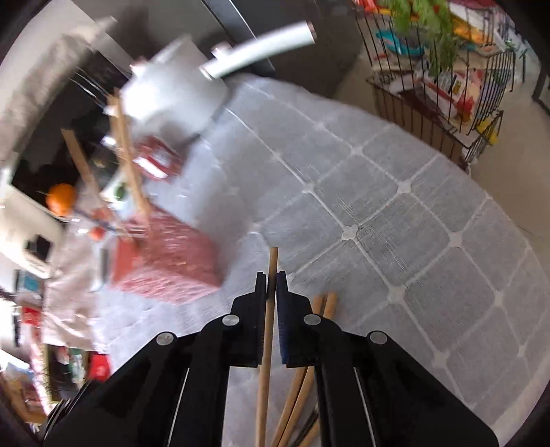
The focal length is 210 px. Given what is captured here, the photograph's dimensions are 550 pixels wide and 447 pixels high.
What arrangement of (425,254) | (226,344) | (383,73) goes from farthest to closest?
(383,73), (425,254), (226,344)

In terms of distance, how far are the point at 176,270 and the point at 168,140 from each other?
0.964ft

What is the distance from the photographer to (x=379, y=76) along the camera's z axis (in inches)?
13.54

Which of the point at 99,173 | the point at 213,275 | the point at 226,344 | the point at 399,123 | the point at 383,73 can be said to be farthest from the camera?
the point at 399,123

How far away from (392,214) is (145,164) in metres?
0.366

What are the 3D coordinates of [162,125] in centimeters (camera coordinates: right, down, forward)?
(-20.0, -18.7, 31.9)

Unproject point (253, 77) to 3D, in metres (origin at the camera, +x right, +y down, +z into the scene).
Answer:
(-0.041, -0.347, 0.401)

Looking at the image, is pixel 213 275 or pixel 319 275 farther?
pixel 213 275

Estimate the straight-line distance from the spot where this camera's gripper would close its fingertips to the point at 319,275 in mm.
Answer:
68

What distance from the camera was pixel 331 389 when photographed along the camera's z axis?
0.149ft

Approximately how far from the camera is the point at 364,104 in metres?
0.625

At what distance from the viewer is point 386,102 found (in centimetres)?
39.5

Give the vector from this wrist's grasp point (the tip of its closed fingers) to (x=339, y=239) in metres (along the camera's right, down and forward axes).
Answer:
(0.061, -0.025, 0.057)

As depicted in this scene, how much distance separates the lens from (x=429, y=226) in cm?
14.7

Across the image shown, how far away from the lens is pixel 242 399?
158 millimetres

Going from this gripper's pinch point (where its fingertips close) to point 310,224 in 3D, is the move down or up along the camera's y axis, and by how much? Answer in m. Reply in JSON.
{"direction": "up", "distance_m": 0.039}

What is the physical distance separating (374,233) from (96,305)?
56.5 centimetres

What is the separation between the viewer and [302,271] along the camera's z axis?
19.1 centimetres

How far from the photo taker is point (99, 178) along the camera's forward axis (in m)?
0.365

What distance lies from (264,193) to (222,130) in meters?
0.188

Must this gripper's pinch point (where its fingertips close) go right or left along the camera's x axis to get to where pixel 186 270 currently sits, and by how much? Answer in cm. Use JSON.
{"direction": "left", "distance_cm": 8.2}

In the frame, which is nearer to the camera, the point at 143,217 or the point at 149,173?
the point at 143,217

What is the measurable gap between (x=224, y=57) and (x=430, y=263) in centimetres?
41.2

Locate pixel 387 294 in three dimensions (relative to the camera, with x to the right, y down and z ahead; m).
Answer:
(0.094, 0.054, 0.146)

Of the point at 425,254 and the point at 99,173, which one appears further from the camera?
the point at 99,173

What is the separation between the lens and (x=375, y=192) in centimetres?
18.6

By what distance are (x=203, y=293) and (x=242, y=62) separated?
0.366 metres
